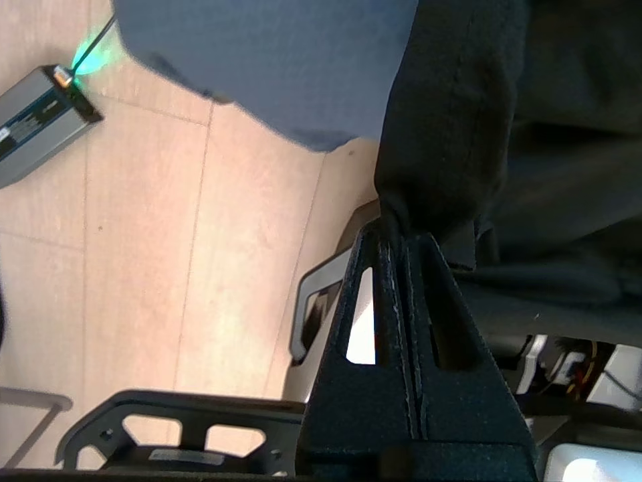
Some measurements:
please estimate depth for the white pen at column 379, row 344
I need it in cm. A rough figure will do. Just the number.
no white pen visible
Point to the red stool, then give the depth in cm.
not found
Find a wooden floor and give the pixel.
column 147, row 255
